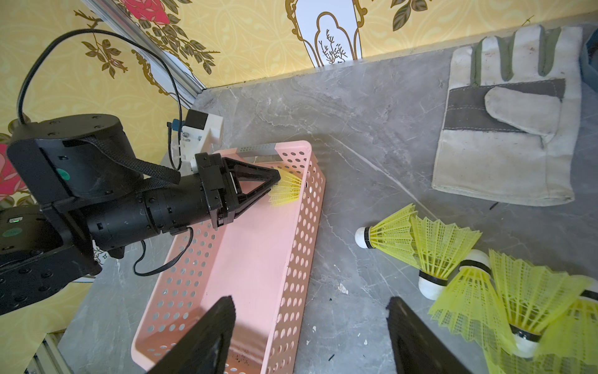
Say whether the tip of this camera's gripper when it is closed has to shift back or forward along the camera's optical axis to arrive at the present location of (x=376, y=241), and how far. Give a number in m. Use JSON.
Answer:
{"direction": "forward", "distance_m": 0.164}

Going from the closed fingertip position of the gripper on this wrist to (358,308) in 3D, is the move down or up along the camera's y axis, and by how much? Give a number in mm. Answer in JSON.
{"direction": "down", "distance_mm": 87}

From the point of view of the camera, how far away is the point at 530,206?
0.234 metres

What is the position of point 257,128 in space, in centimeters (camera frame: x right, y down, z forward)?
(-11.3, -13.3, 50.0)

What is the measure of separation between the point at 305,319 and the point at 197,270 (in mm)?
201

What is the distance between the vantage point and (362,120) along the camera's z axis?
0.379m

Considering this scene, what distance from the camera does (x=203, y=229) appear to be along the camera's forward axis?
367 millimetres

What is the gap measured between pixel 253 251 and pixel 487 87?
42.9 centimetres

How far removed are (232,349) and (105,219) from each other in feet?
0.744

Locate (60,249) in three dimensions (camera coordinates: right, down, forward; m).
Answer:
(-0.190, 0.044, 0.163)

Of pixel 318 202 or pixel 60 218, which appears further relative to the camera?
pixel 318 202

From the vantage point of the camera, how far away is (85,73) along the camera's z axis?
51.1 cm

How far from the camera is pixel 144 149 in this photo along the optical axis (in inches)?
24.80

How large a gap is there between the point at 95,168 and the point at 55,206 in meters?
0.042

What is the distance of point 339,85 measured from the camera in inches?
17.51

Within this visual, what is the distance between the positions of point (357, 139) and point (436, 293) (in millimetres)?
237

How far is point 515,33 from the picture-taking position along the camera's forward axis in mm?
317

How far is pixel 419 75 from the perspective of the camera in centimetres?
36.9

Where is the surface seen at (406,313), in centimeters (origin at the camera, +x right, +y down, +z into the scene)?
(3.8, 4.4, 8.1)

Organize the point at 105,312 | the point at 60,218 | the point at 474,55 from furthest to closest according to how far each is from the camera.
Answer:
the point at 105,312, the point at 474,55, the point at 60,218

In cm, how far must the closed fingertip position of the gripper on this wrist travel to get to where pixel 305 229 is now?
18.3

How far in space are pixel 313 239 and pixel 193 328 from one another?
243mm

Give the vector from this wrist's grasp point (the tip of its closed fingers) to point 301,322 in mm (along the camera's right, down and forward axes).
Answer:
(-6, 114, 183)

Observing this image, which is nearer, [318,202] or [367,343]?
[367,343]

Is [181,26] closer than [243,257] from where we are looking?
No

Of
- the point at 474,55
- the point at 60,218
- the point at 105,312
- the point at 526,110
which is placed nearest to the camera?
the point at 60,218

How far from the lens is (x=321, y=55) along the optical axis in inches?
19.47
